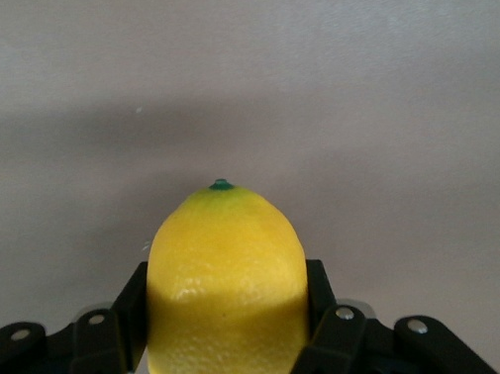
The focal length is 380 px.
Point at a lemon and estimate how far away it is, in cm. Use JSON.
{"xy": [228, 294], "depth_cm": 11.1}
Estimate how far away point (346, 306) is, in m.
0.116
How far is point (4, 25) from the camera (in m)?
0.206
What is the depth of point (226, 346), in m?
0.109
